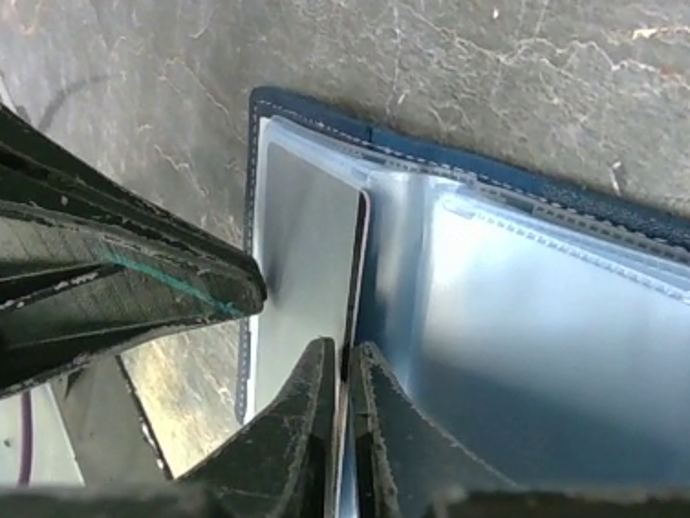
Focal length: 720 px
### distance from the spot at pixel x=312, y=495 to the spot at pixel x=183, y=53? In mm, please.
184 mm.

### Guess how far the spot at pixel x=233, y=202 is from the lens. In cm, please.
21.7 cm.

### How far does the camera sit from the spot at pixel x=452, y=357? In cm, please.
13.5 cm.

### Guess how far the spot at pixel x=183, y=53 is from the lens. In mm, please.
232 mm.

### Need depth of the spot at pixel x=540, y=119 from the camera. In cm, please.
12.0 cm.

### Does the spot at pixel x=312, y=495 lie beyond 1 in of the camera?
Yes.

